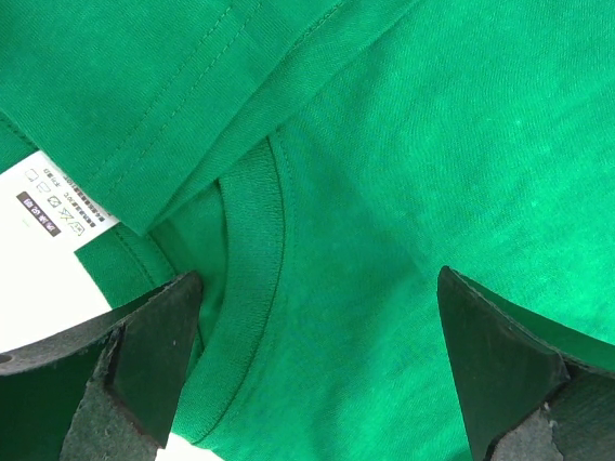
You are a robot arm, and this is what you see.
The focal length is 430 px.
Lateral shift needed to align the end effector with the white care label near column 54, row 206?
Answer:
Close to 0.09 meters to the left.
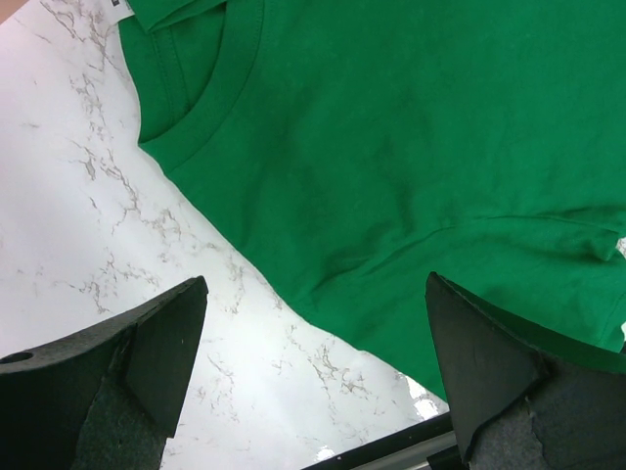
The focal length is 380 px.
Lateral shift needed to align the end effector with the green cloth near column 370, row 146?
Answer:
Close to 0.03 meters to the right.
